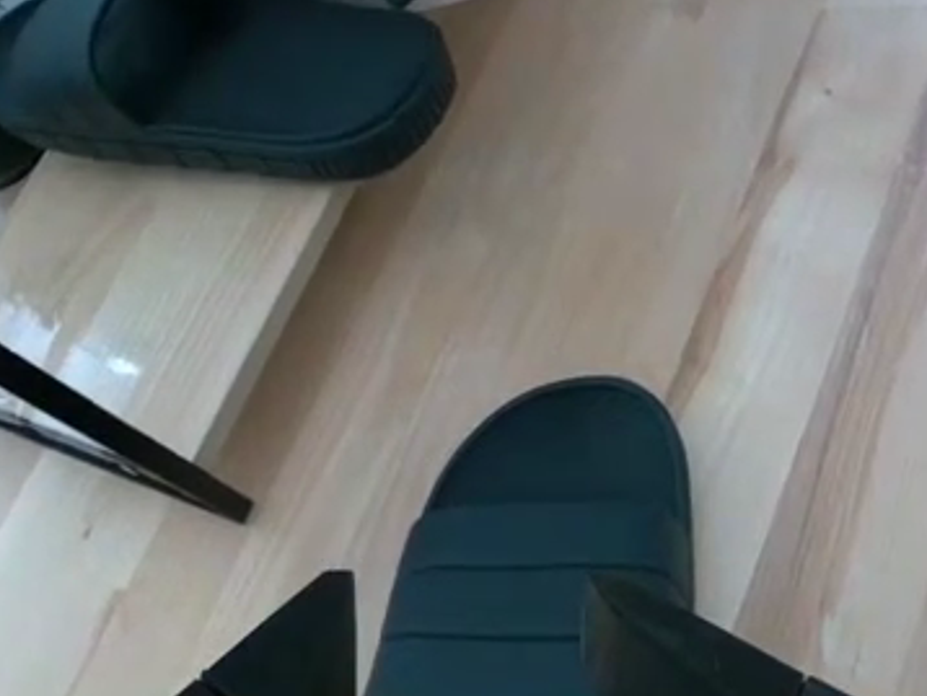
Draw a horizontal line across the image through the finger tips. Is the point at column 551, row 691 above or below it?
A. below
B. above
A
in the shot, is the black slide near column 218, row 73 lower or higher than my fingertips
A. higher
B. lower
A
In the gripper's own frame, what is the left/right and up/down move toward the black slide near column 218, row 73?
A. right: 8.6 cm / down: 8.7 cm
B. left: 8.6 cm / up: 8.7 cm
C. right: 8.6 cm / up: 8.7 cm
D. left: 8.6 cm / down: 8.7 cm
B
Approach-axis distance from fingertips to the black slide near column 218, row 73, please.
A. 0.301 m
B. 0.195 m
A
